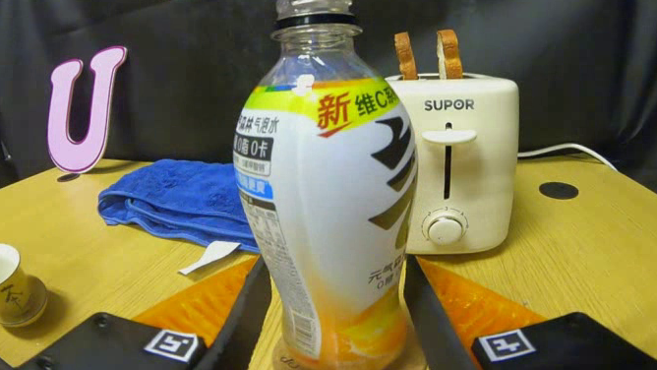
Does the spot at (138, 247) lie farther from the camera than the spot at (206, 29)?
no
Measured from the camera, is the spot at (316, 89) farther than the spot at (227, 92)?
no
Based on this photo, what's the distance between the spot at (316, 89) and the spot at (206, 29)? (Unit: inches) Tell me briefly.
Roughly 16.6 inches.
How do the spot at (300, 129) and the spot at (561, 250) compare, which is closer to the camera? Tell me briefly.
The spot at (300, 129) is closer.
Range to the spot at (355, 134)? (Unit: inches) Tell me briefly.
That's 2.9 inches.
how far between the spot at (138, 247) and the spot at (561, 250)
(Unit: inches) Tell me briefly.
It's about 14.0 inches.
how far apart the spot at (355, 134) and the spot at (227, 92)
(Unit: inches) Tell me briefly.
approx 16.2 inches
